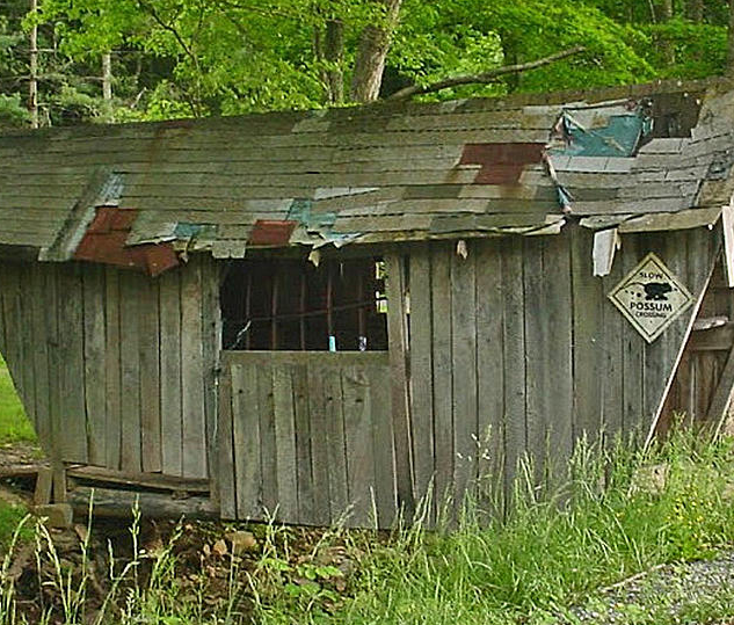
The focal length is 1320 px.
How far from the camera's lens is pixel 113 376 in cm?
1063

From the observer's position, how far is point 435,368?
9.20 metres

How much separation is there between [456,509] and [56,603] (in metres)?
3.16

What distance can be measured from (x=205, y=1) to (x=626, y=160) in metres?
6.57

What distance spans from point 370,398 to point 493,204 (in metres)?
1.66

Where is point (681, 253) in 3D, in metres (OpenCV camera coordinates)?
(2.04, -0.38, 8.59)

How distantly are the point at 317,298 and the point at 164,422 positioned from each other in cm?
255

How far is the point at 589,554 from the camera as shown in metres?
6.50

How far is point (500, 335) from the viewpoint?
29.6ft

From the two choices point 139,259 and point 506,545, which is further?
point 139,259

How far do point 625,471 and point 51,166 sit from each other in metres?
5.74

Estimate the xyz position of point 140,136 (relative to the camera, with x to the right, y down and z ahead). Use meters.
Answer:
(-1.85, -1.44, 10.88)

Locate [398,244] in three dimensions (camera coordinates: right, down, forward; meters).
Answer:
(0.22, -0.47, 9.12)

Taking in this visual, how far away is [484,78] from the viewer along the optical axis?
45.8 feet

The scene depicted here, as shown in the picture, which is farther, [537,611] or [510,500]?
[510,500]

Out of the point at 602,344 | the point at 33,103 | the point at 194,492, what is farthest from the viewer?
the point at 33,103

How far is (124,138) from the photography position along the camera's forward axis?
11.0 metres

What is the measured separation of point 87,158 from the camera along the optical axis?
11.0 m

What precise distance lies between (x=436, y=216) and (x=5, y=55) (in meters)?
29.7

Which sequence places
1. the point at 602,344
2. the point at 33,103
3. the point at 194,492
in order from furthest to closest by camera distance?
1. the point at 33,103
2. the point at 194,492
3. the point at 602,344

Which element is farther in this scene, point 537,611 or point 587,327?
point 587,327

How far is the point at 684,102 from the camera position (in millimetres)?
8985

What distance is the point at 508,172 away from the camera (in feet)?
29.7
